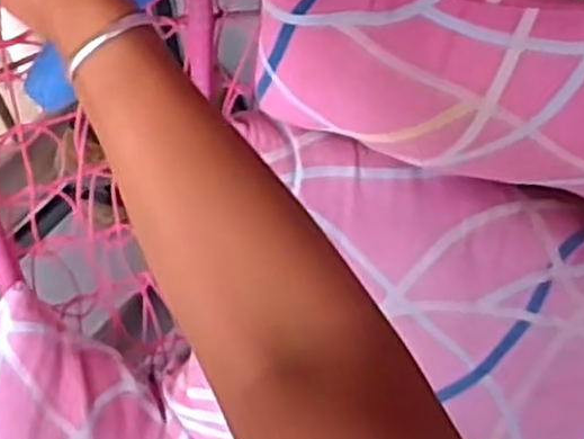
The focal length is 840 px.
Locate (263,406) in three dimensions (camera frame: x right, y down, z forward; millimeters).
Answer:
(-12, 74, 352)

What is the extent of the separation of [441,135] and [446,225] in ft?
0.341

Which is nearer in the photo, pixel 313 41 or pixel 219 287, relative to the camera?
pixel 219 287

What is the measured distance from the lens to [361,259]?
0.748m

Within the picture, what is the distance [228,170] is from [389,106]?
307 mm

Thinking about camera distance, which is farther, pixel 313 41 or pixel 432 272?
pixel 432 272

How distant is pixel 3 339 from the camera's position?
73.5cm

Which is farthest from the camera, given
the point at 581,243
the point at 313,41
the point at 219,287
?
the point at 581,243

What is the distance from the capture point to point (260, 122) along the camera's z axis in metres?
0.732

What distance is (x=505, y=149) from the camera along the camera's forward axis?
0.669 m

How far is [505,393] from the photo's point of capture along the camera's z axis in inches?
30.13

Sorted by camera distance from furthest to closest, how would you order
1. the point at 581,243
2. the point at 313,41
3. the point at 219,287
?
the point at 581,243 > the point at 313,41 > the point at 219,287

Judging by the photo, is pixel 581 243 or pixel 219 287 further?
pixel 581 243

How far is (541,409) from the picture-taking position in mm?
772

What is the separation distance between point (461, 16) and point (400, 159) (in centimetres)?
16.7

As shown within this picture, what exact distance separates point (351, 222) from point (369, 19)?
0.205 meters

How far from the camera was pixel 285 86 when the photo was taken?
66.7 cm

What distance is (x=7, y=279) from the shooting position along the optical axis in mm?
746

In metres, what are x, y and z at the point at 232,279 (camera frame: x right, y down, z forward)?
(-0.026, 0.025, 0.364)

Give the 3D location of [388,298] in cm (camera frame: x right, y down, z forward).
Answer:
(8.1, 6.5, 75.0)

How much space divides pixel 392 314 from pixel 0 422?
34.9 cm

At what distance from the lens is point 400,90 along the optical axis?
25.27 inches

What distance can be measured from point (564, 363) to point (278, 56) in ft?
1.168
